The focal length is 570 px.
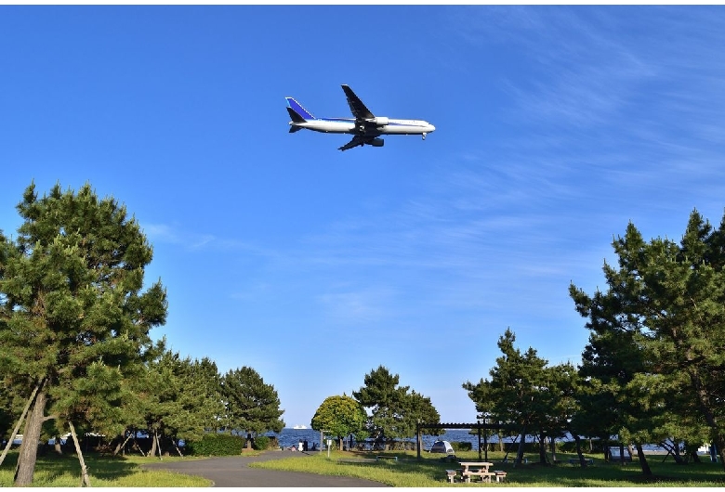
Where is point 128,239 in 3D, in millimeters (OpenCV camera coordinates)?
(-10585, -316, 25594)

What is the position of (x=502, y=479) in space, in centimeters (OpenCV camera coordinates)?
(712, 1190, 2878)

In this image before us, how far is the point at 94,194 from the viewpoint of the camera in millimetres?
24625

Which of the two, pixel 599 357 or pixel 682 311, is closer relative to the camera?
pixel 682 311

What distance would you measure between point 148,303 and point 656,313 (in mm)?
22210

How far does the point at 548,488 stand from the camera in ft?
69.2

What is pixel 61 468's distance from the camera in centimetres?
2950

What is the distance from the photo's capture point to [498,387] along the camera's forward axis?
42156 mm

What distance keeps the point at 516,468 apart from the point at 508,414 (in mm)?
3567

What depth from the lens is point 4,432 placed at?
3172cm

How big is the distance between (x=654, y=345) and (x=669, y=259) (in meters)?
3.51

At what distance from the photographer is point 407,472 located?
32.6 meters

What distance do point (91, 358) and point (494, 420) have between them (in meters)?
29.7

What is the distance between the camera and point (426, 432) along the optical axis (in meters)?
70.6

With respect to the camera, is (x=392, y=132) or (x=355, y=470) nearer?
(x=355, y=470)

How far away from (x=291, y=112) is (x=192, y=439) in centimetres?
2814

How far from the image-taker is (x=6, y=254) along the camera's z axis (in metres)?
22.0

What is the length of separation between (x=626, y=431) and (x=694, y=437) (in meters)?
2.41

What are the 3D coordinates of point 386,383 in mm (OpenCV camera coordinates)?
(2841, 16545, 67750)

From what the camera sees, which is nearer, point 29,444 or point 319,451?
point 29,444

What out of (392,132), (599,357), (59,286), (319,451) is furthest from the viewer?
(319,451)

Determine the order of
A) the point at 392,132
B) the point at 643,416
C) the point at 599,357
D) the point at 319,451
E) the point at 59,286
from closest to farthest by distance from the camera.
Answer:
the point at 59,286 → the point at 643,416 → the point at 599,357 → the point at 392,132 → the point at 319,451

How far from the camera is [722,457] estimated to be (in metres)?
22.0
